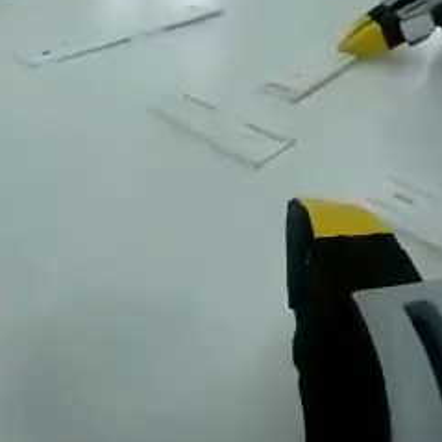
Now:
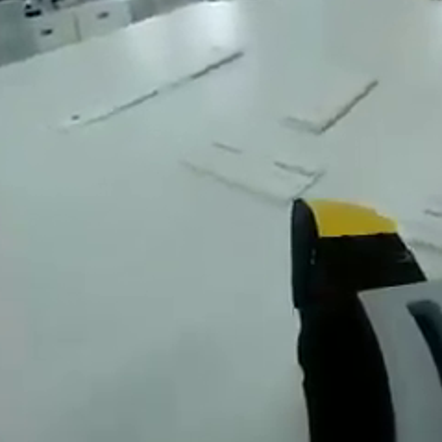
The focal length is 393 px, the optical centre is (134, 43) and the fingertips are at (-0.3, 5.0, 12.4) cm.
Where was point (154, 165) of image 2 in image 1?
[121, 111]
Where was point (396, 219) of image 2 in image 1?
[373, 204]
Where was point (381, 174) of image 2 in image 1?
[353, 153]
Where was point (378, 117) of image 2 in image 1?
[350, 98]
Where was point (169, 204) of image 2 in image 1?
[134, 152]
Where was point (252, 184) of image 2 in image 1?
[222, 141]
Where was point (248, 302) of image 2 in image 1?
[220, 259]
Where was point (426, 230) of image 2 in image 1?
[395, 213]
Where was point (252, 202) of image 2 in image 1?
[222, 160]
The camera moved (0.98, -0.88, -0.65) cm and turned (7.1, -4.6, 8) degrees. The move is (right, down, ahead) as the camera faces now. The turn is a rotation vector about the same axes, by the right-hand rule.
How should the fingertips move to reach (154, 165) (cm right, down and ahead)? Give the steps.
In image 1: (121, 111)
Lens distortion: too large to triangulate
Depth by eye ≈ 31.8 cm
Right of the camera ≈ 1.7 cm
Down from the camera ≈ 10.2 cm
Offset = (right, down, depth) - fingertips = (1.7, 10.2, 31.8) - (-0.3, 5.0, 12.4) = (2.0, 5.2, 19.4) cm
Would the fingertips close on that exact spot? no
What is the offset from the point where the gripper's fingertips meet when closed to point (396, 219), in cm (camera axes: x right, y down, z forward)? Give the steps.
In image 1: (373, 204)
Lens distortion: too large to triangulate
Depth by eye ≈ 16.0 cm
Right of the camera ≈ 14.1 cm
Down from the camera ≈ 9.4 cm
Offset = (right, down, depth) - fingertips = (14.1, 9.4, 16.0) - (-0.3, 5.0, 12.4) = (14.4, 4.4, 3.6) cm
Would the fingertips close on that exact spot? no
